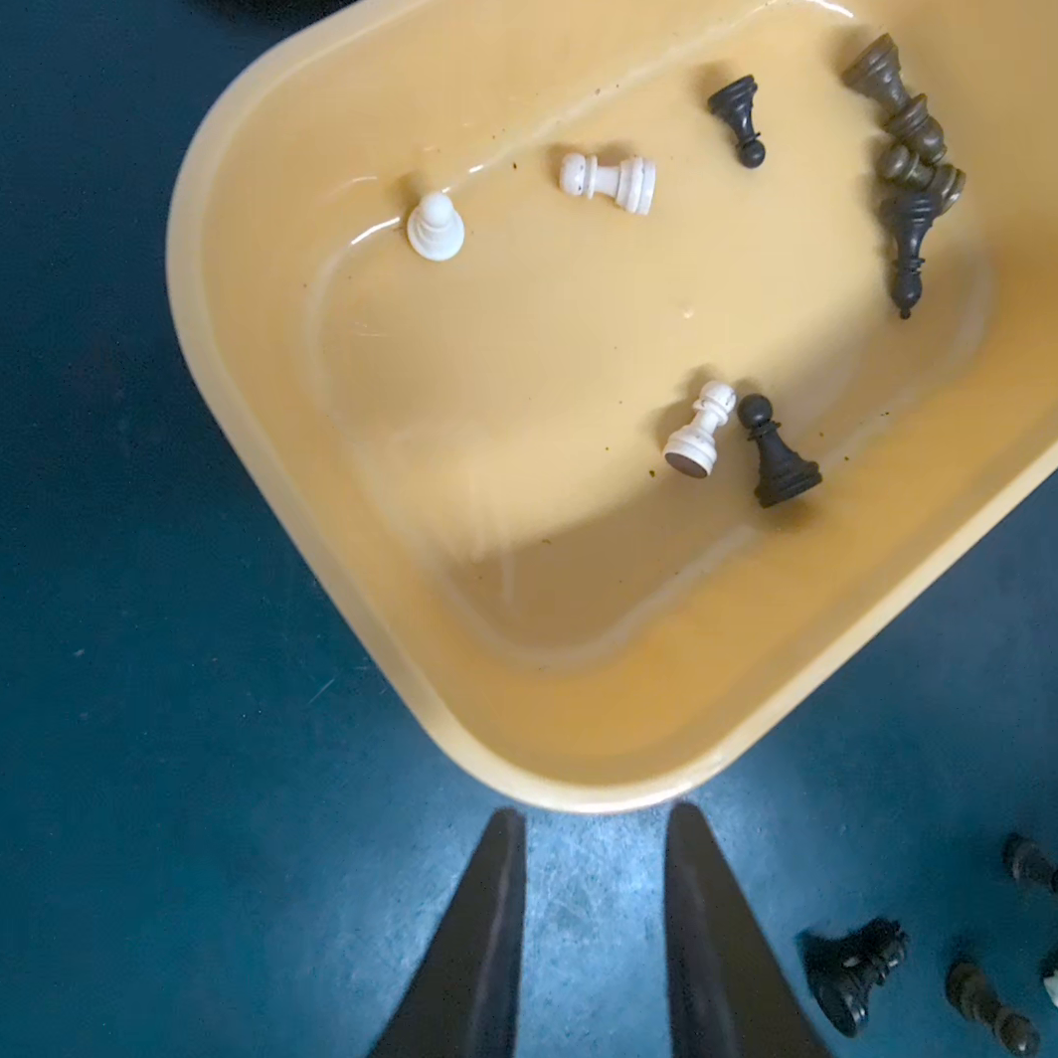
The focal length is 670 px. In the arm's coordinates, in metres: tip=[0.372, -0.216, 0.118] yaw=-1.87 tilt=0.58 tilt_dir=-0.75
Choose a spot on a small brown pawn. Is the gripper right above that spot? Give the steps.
Small brown pawn: pixel (1029, 867)
Spot straight below the gripper: (532, 750)
Error right in the image ≈ 0.188 m
Error up in the image ≈ -0.072 m
Image right, in the arm's axes = (cos(yaw), sin(yaw)) = (cos(-1.87), sin(-1.87)) = (-0.295, -0.956)
Image up, in the arm's axes = (-sin(yaw), cos(yaw)) = (0.956, -0.295)
Move = error right × image right + error up × image up = 0.188 × (-0.295, -0.956) + (-0.072) × (0.956, -0.295) = (-0.124, -0.158) m
Goal = tip + move = (0.372, -0.216) + (-0.124, -0.158) = (0.248, -0.374) m
Distance to move = √((-0.124)² + (-0.158)²) = 0.201 m
Lined up (within 0.02 m)? 0.201 ≥ 0.02, so no
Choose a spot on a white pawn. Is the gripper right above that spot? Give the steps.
White pawn: pixel (592, 180)
Spot straight below the gripper: (532, 750)
Error right in the image ≈ 0.026 m
Error up in the image ≈ 0.139 m
Image right, in the arm's axes = (cos(yaw), sin(yaw)) = (cos(-1.87), sin(-1.87)) = (-0.295, -0.956)
Image up, in the arm's axes = (-sin(yaw), cos(yaw)) = (0.956, -0.295)
Move = error right × image right + error up × image up = 0.026 × (-0.295, -0.956) + 0.139 × (0.956, -0.295) = (0.125, -0.066) m
Goal = tip + move = (0.372, -0.216) + (0.125, -0.066) = (0.497, -0.282) m
Distance to move = √(0.125² + (-0.066)²) = 0.141 m
Lined up (within 0.02 m)? 0.141 ≥ 0.02, so no
